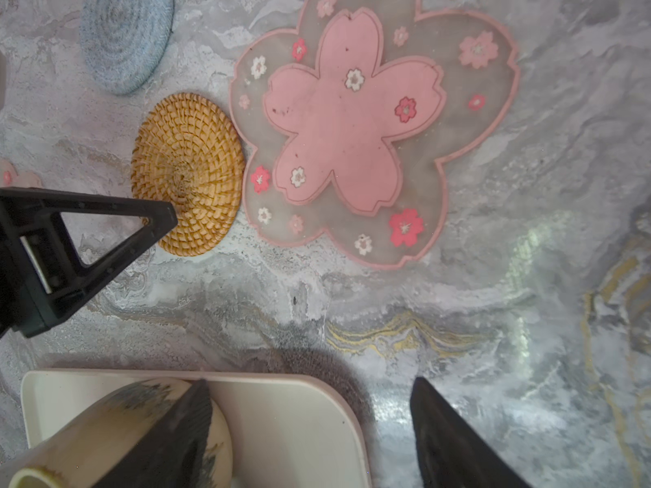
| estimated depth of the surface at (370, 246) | 15.2 cm |
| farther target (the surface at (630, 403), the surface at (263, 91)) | The surface at (263, 91) |
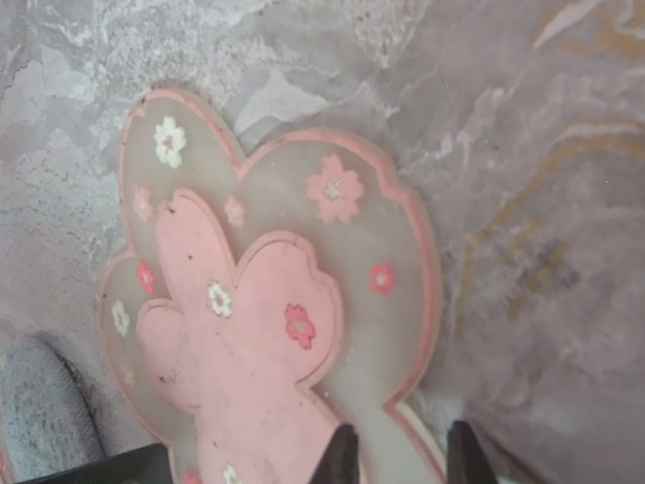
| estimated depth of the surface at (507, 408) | 8.8 cm |
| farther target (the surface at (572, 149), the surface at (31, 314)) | The surface at (31, 314) |
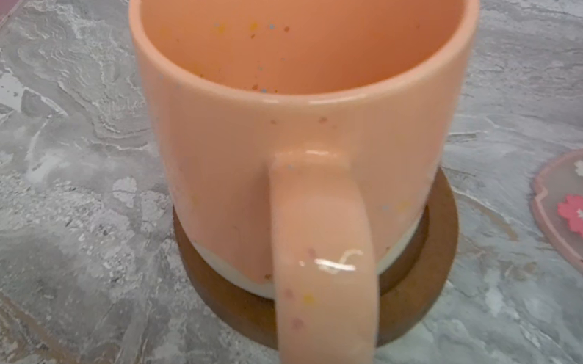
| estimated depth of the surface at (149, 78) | 11.6 cm |
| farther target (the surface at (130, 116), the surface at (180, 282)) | The surface at (130, 116) |
